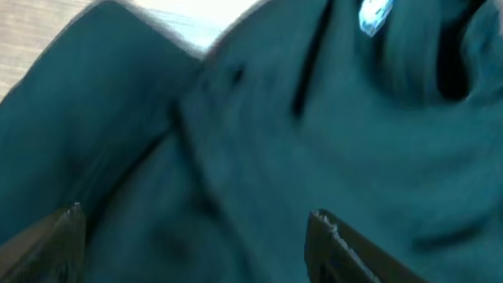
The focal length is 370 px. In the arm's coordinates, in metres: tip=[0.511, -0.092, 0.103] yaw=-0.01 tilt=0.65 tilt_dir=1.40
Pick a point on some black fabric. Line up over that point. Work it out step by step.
Black fabric: pixel (387, 128)
Where the gripper would land: (172, 192)
Error right in the image ≈ 0.126 m
Error up in the image ≈ 0.036 m
Image right, in the arm's axes = (cos(yaw), sin(yaw)) = (cos(-0.01), sin(-0.01)) = (1.000, -0.010)
Image up, in the arm's axes = (-sin(yaw), cos(yaw)) = (0.010, 1.000)
Move = error right × image right + error up × image up = 0.126 × (1.000, -0.010) + 0.036 × (0.010, 1.000) = (0.126, 0.035) m
Target = tip + move = (0.511, -0.092) + (0.126, 0.035) = (0.637, -0.057) m
Distance to move = √(0.126² + 0.035²) = 0.131 m
Already lined up (within 0.02 m)? 0.131 ≥ 0.02, so no
